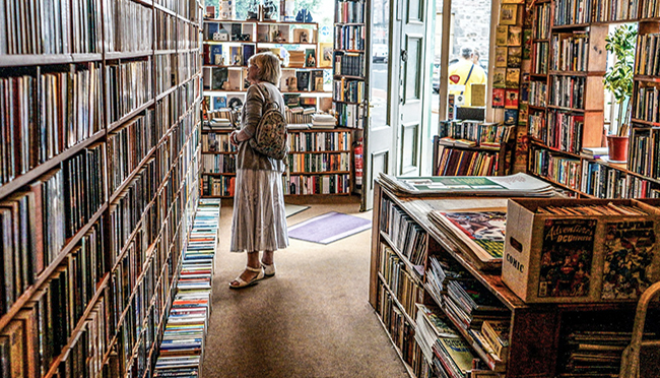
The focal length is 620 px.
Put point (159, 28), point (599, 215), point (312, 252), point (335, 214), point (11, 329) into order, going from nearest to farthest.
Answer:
point (11, 329) → point (599, 215) → point (159, 28) → point (312, 252) → point (335, 214)

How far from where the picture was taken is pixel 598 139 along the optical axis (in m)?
4.90

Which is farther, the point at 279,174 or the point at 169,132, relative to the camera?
the point at 279,174

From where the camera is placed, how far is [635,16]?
13.6 ft

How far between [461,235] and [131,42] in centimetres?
139

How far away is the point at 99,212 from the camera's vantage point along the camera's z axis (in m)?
1.73

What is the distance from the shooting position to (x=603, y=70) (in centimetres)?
479

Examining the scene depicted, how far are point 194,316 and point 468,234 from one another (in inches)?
64.3

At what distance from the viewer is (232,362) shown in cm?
315

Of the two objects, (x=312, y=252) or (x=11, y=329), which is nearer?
(x=11, y=329)

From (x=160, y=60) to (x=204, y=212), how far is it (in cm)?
234

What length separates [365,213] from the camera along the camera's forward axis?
6.32m

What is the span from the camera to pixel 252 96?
3.79 metres

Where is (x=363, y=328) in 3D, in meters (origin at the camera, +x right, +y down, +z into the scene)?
(0.19, 0.81, 3.60)

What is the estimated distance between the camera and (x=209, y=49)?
282 inches

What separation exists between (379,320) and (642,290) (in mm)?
2087

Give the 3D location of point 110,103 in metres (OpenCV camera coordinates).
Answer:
(-0.67, -0.26, 1.86)

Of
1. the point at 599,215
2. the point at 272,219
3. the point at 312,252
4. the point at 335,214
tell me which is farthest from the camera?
the point at 335,214

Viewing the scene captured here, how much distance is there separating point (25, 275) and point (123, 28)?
1.19 m

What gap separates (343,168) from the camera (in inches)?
273

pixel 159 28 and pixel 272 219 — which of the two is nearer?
pixel 159 28

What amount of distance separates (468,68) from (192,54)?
3.69m

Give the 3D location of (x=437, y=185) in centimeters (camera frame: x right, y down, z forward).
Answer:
(54, -2, 314)
